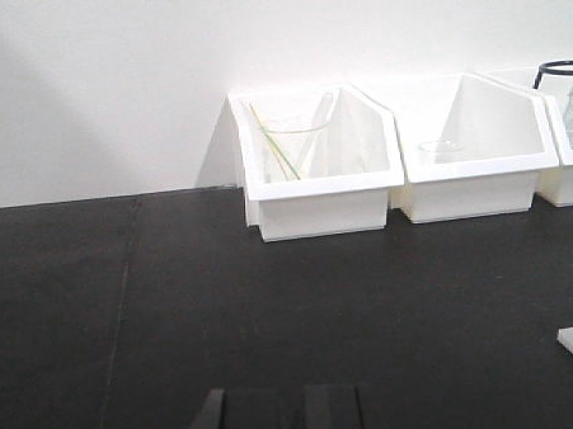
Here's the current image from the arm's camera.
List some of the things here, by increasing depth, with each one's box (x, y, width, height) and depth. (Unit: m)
- clear plastic cup: [262, 117, 67, 65]; 0.767 m
- white storage bin: [356, 74, 202, 148]; 0.775 m
- white storage bin: [229, 85, 175, 156]; 0.795 m
- clear plastic cup: [418, 140, 44, 25]; 0.831 m

